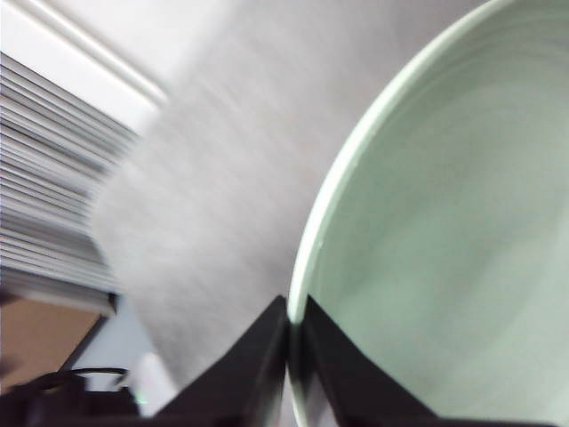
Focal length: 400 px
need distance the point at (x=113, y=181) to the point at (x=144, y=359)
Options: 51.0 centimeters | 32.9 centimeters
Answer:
32.9 centimeters
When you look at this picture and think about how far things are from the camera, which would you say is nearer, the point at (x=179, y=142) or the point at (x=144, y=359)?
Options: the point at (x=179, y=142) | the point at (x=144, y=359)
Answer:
the point at (x=144, y=359)
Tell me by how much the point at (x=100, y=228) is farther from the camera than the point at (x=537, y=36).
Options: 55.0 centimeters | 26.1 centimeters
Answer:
55.0 centimeters
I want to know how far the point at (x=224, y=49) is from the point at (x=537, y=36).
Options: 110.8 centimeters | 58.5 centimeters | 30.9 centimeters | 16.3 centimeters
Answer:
58.5 centimeters
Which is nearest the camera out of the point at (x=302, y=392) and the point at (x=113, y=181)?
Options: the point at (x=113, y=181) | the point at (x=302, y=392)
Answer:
the point at (x=302, y=392)
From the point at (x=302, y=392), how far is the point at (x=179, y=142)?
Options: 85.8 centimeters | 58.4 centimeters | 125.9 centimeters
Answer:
58.4 centimeters
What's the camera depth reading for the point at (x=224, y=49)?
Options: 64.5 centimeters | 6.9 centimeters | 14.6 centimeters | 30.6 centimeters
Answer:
64.5 centimeters
